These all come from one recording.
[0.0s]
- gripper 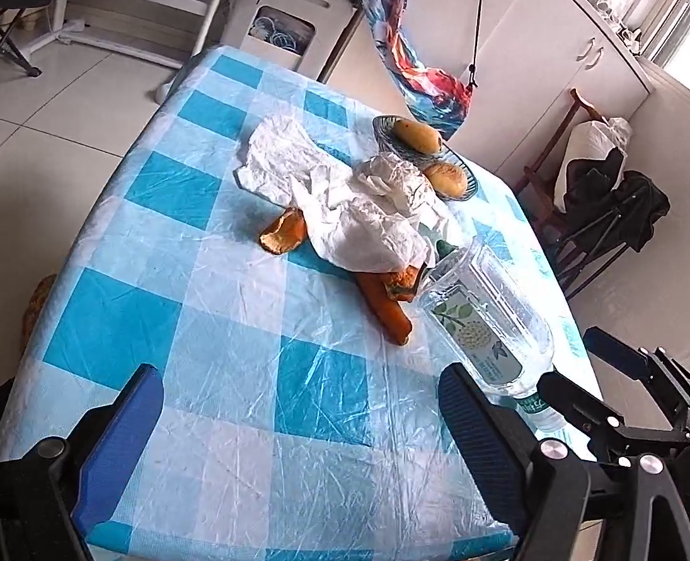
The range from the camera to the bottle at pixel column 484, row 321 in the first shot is 9.1 inches.
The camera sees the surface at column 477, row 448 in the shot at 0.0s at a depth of 3.5 inches.
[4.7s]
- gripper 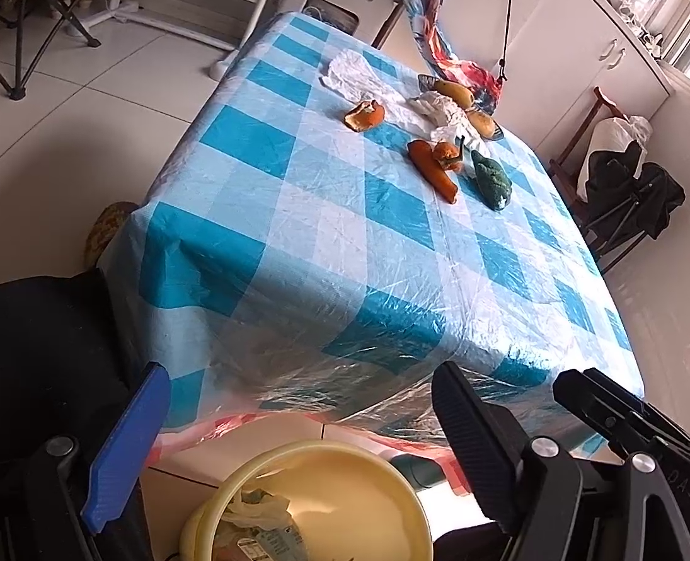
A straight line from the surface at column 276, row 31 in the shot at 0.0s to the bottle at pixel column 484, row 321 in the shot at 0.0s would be 47.5 inches long.
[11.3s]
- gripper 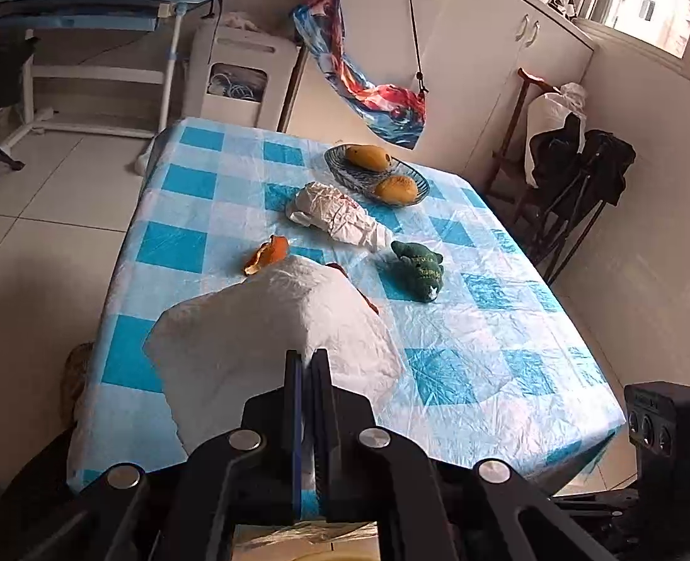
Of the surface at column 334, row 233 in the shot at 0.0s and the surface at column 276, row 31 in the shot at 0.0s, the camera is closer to the surface at column 334, row 233 in the shot at 0.0s.
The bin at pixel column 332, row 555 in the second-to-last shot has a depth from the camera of 15.4 inches.
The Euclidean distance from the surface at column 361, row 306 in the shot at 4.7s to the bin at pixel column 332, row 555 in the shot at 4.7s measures 14.9 inches.
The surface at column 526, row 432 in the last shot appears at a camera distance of 11.1 inches.
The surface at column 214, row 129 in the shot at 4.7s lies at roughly 8.5 inches from the camera.
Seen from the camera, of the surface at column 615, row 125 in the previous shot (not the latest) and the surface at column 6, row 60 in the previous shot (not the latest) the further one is the surface at column 615, row 125 in the previous shot (not the latest).
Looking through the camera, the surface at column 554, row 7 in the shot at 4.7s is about 39.4 inches away.
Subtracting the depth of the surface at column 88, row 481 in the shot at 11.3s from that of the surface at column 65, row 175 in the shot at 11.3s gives 31.7 inches.
